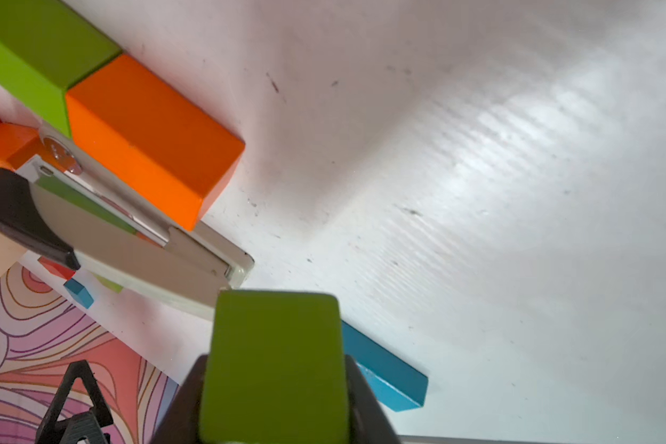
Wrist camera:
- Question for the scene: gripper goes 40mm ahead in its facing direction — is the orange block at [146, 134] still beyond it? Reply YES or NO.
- YES
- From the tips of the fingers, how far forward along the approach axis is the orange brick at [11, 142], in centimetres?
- 15cm
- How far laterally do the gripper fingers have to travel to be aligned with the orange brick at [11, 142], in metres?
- Left 0.18m
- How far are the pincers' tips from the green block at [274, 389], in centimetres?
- 2cm
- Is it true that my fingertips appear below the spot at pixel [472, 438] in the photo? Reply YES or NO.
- NO
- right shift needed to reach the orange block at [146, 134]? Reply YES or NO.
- NO
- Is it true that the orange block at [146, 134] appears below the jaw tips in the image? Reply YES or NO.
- NO
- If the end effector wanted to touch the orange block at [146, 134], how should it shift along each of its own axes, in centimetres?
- Left 5cm / up 4cm / forward 6cm
